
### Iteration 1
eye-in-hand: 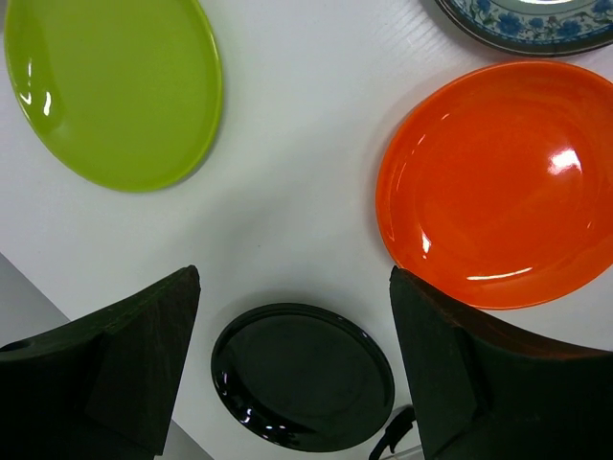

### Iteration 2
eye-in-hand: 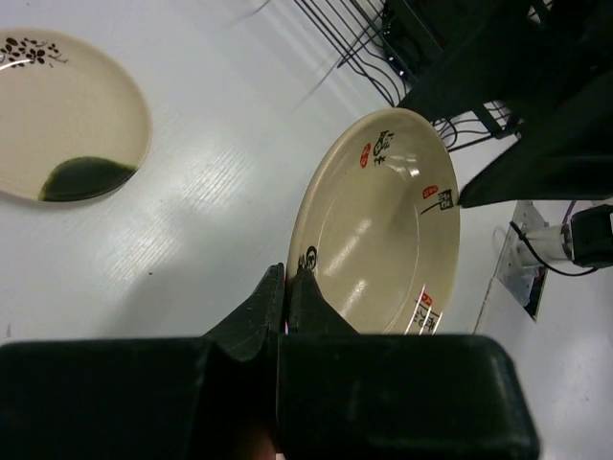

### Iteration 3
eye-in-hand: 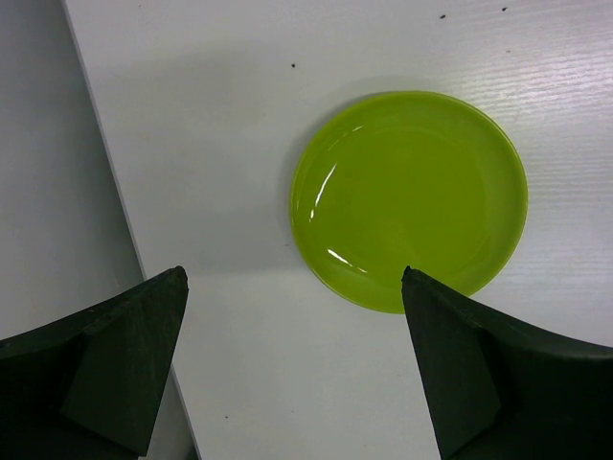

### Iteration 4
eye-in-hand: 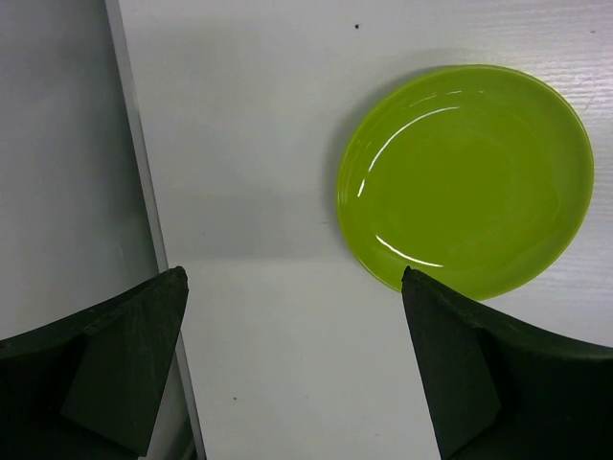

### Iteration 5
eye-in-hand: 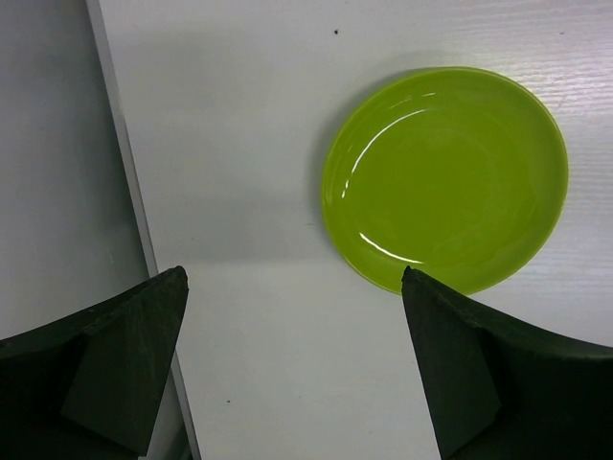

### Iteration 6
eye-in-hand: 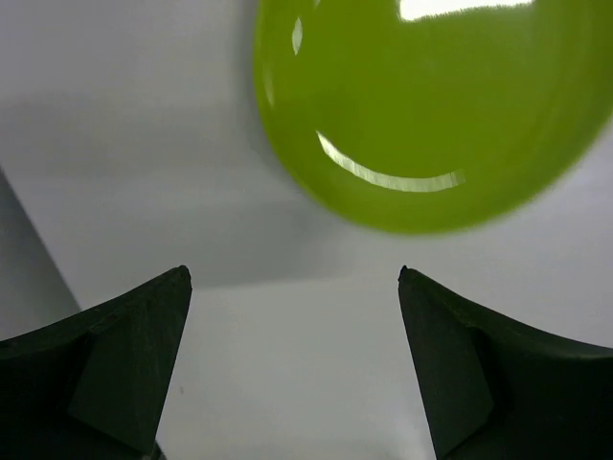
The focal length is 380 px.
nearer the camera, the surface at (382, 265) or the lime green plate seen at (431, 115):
The lime green plate seen at (431, 115).
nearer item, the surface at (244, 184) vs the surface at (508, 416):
The surface at (508, 416).
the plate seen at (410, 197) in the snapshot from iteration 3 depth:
25.1 cm.
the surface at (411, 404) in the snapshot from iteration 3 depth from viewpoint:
31.5 cm.
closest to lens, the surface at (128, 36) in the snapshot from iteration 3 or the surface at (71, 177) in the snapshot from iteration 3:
The surface at (128, 36) in the snapshot from iteration 3.
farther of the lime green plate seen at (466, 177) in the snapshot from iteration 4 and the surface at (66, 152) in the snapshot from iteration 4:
The surface at (66, 152) in the snapshot from iteration 4.
